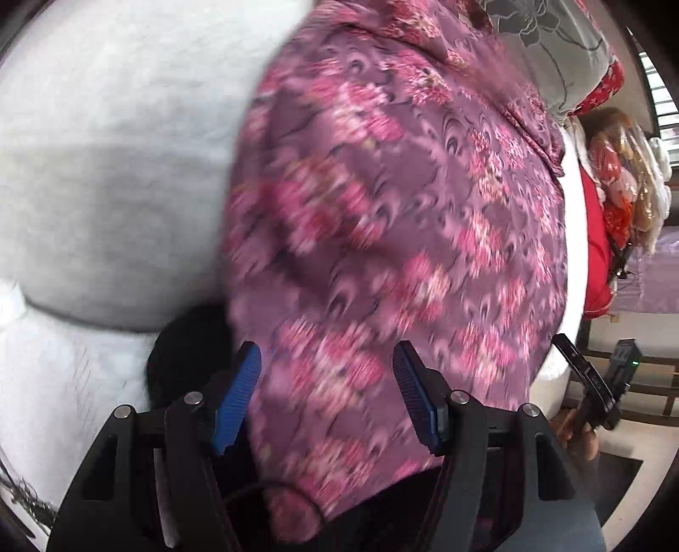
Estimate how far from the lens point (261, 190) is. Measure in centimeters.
13.6cm
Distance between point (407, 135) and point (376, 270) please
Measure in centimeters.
9.7cm
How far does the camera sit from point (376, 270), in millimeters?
161mm
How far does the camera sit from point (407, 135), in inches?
6.1in
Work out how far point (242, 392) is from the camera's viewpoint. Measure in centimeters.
8.8cm
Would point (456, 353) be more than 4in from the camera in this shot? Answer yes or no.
yes
